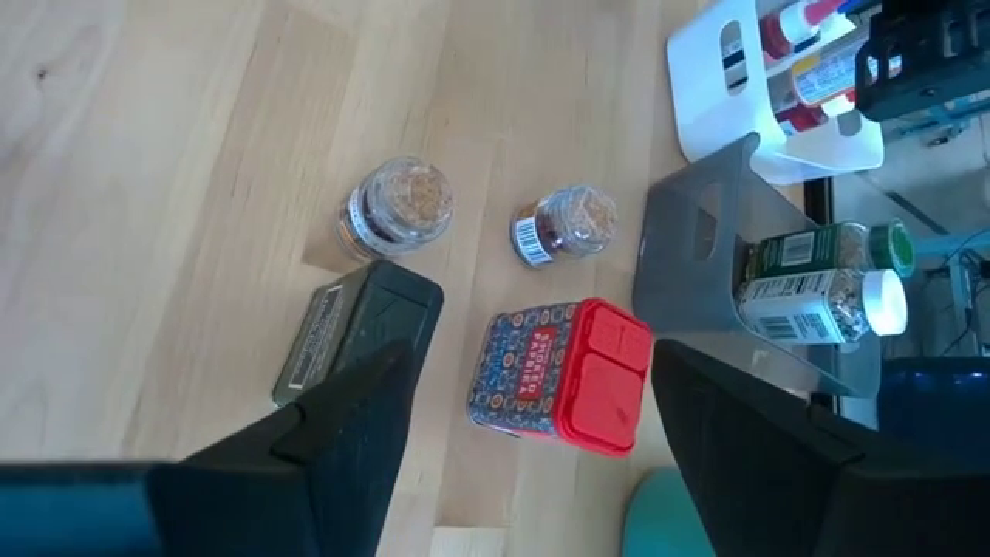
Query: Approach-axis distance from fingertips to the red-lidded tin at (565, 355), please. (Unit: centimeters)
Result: I'd say 10.3 cm.
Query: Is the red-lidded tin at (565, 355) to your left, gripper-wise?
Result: nope
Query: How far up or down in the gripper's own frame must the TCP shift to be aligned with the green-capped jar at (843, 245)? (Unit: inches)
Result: It's 2.2 in down.
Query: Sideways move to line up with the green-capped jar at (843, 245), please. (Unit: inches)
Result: Something like 10.1 in to the right.
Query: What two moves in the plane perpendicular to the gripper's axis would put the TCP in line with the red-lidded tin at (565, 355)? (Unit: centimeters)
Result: Shift 2.2 cm to the right and 5.7 cm down.
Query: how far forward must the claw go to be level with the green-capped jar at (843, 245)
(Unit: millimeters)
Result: I'd say 267 mm.
